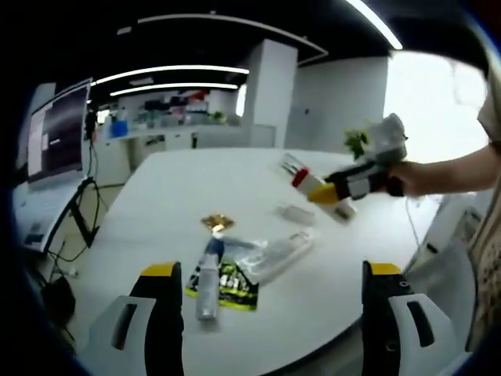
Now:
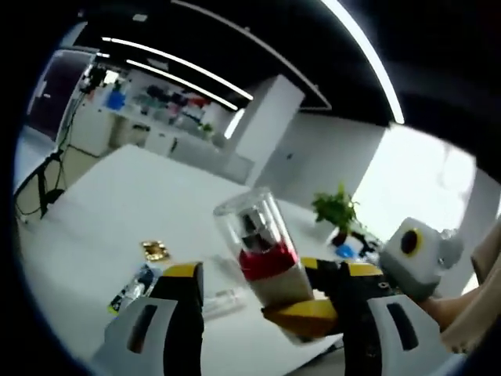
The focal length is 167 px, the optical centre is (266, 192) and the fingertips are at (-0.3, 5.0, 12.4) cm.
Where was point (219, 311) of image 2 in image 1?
[297, 253]
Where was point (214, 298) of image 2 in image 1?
[288, 241]
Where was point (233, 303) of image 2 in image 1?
[309, 243]
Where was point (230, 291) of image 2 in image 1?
[302, 233]
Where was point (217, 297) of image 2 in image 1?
[291, 240]
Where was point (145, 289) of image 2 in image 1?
[220, 257]
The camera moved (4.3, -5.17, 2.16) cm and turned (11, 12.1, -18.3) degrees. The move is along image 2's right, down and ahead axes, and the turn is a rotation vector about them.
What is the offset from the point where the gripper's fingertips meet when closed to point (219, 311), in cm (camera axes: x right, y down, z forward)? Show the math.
Same point in image 1: (297, 253)
Lens distortion: too large to triangulate
Estimated depth ≈ 26.1 cm
Right of the camera ≈ -9.4 cm
Down from the camera ≈ 23.6 cm
Offset = (right, down, depth) − fingertips = (-9.4, 23.6, 26.1) − (-0.3, 5.0, 12.4) = (-9.1, 18.6, 13.7) cm
If I closed now, would that point be between the fingertips? no
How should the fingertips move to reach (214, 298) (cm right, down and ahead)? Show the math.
Same point in image 1: (288, 241)
Lens distortion: too large to triangulate
Estimated depth ≈ 25.9 cm
Right of the camera ≈ -10.0 cm
Down from the camera ≈ 20.0 cm
Offset = (right, down, depth) − fingertips = (-10.0, 20.0, 25.9) − (-0.3, 5.0, 12.4) = (-9.7, 15.0, 13.5) cm
If I closed now, would that point be between the fingertips? no
